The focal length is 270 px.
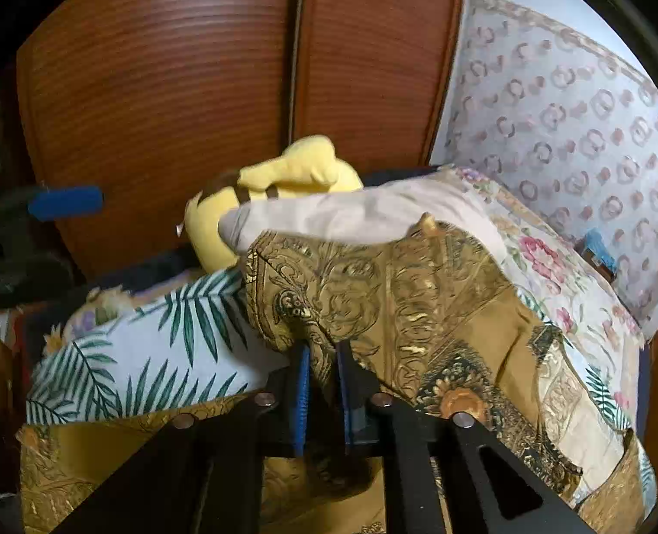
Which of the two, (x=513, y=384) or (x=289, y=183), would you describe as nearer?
(x=513, y=384)

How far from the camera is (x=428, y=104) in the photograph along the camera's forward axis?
0.93 metres

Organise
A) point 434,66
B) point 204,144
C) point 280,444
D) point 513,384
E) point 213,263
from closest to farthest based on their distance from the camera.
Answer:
point 280,444
point 513,384
point 213,263
point 204,144
point 434,66

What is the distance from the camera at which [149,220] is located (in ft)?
2.06

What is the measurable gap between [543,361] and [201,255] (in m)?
0.48

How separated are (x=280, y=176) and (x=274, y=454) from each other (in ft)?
1.53

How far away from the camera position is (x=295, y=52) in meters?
0.53

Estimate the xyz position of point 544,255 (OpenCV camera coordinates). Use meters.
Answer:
(0.847, -0.057, 0.806)

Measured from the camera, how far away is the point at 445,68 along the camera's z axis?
2.728ft

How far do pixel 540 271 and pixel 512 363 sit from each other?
2.771 feet

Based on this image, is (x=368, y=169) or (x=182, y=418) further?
(x=368, y=169)

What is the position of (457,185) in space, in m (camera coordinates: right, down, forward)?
(0.541, -0.349, 1.008)

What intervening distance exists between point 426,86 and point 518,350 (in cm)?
108.9

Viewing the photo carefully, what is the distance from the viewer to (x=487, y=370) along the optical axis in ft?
0.45

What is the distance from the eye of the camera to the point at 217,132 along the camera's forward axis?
1.976 feet

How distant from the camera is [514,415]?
0.399 ft

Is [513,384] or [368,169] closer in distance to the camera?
[513,384]

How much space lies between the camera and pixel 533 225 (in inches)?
37.76

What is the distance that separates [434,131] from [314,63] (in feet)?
2.37

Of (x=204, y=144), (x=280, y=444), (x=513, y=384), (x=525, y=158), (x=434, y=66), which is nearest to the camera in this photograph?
(x=280, y=444)

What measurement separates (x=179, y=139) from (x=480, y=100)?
1993 mm

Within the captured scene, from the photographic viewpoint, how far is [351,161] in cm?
89.4

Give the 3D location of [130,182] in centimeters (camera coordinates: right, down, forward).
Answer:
(-50.3, -22.6, 52.7)
